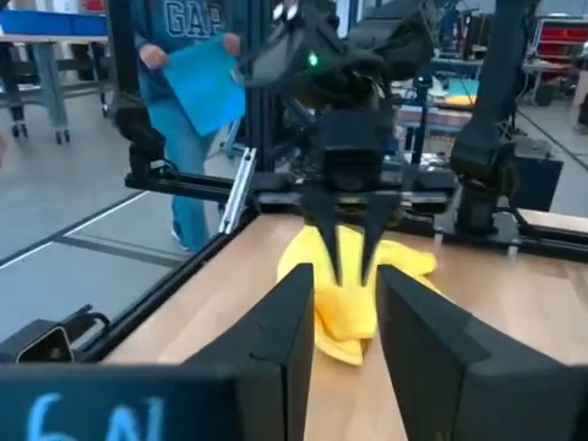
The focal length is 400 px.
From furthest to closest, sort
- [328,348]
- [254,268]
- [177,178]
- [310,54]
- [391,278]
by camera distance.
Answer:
[177,178]
[254,268]
[328,348]
[310,54]
[391,278]

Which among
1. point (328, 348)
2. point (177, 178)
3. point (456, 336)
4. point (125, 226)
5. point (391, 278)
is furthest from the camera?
point (125, 226)

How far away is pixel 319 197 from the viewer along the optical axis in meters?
0.336

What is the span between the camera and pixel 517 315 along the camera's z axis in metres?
0.434

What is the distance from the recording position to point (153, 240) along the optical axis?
91.03 inches

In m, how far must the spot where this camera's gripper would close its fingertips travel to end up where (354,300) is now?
0.303

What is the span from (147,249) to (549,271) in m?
2.054

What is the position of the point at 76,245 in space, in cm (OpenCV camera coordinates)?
(-119.5, 13.8, 224.7)

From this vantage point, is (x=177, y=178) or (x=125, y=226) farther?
(x=125, y=226)

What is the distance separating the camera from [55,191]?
2.959m

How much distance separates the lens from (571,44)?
431.6 cm

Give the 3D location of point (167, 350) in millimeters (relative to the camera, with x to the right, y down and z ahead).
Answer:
(-121, 125, 386)

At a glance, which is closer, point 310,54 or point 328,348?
point 310,54

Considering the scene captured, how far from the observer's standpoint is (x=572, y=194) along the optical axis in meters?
2.883

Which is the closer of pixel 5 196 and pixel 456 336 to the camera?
pixel 456 336

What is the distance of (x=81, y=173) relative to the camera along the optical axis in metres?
3.330

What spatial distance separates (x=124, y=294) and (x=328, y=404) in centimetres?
172.3

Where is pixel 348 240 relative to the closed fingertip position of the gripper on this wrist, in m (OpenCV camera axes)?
(0.046, 0.004, 0.338)

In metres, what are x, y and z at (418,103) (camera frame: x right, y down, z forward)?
(0.508, -0.477, 1.598)

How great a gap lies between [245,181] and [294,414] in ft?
1.918

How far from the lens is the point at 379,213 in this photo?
323mm

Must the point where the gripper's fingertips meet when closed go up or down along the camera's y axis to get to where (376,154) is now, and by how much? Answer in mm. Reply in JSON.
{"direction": "up", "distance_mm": 73}

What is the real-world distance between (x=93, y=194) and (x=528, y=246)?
9.697 ft

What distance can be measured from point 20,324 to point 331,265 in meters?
1.785

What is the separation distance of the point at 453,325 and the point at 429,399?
0.051ft

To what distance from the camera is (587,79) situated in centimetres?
432.6

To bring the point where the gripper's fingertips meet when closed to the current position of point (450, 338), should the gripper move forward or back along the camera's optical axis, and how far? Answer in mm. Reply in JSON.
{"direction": "back", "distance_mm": 44}
